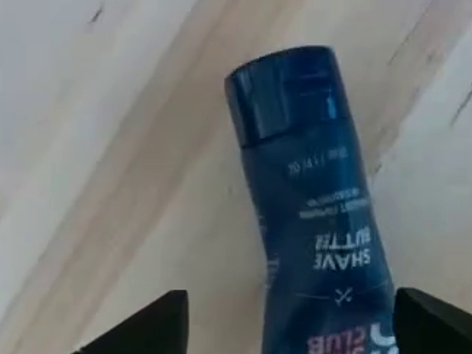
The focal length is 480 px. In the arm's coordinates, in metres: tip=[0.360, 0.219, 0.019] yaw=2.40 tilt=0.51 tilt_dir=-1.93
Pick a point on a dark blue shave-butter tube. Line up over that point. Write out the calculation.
Dark blue shave-butter tube: at (321, 267)
Going straight down, the gripper lands at: (304, 316)
Gap right in the picture ~ 0.005 m
Gap up in the picture ~ 0.011 m
Picture right, in the arm's axes = (cos(yaw), sin(yaw)) = (cos(2.40), sin(2.40)) = (-0.737, 0.675)
Picture up, in the arm's axes = (-sin(yaw), cos(yaw)) = (-0.675, -0.737)
Move = gap right * picture right + gap up * picture up = 0.005 * (-0.737, 0.675) + 0.011 * (-0.675, -0.737) = (-0.011, -0.005) m
New position = tip + move = (0.360, 0.219) + (-0.011, -0.005) = (0.349, 0.214) m
Distance to move = sqrt((-0.011)**2 + (-0.005)**2) = 0.012 m
Lined up before the move (within 0.02 m)? 0.012 < 0.02, so yes
